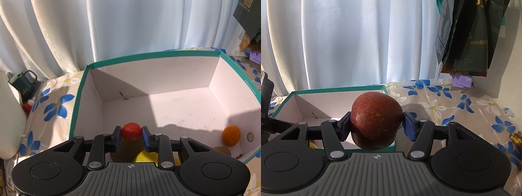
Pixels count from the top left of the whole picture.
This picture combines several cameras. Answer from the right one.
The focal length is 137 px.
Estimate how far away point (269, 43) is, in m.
0.449
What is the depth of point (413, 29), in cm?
49.9
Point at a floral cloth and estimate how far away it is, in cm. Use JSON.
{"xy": [458, 105], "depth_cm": 42.0}
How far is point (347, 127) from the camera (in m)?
0.109
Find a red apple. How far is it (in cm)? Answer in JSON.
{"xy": [376, 120], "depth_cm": 10.8}
